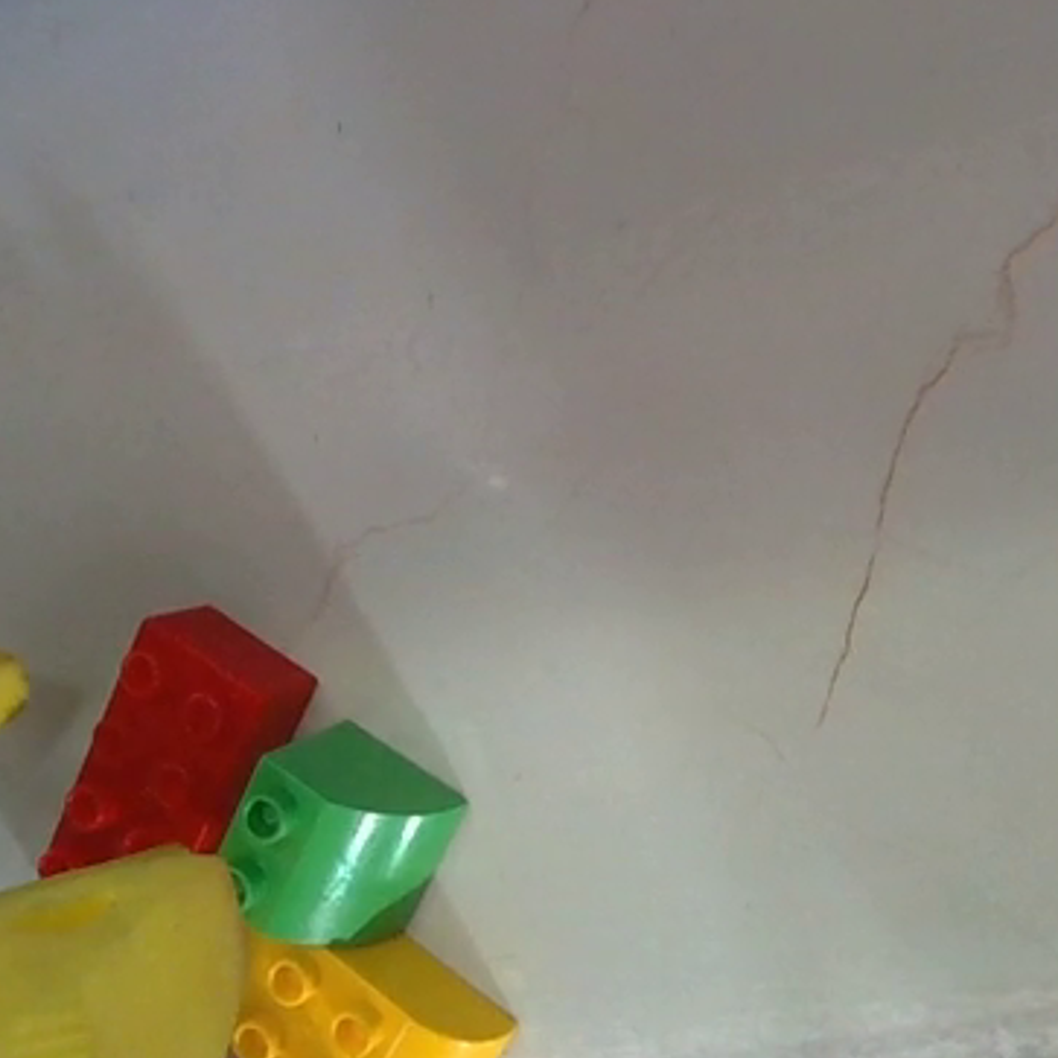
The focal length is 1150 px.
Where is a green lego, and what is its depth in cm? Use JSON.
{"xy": [342, 829], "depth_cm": 21.2}
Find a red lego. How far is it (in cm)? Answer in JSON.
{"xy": [205, 698], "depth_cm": 22.3}
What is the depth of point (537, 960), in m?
0.229
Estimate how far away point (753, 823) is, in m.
0.214
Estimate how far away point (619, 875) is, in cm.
22.2
